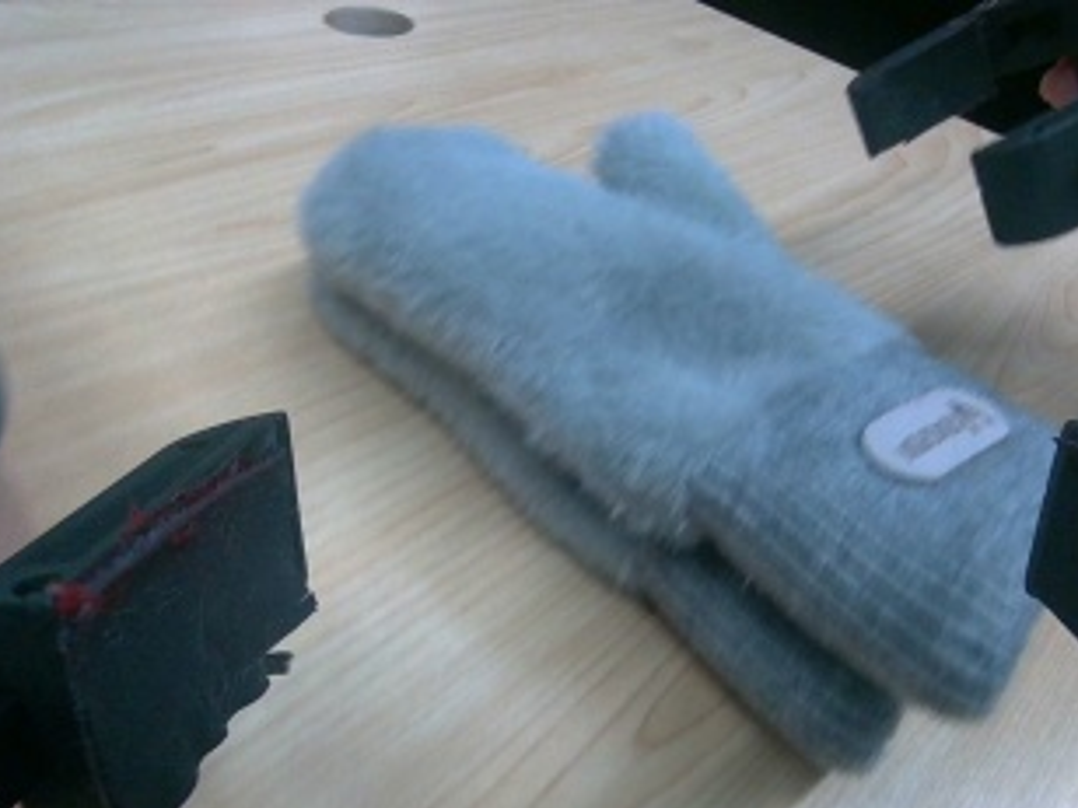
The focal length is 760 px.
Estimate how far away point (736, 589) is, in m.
0.161
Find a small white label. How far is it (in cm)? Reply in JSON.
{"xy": [946, 424], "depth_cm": 15.2}
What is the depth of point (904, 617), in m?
0.130
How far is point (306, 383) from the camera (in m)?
0.222
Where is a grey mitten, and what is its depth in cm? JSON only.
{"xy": [736, 404], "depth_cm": 16.4}
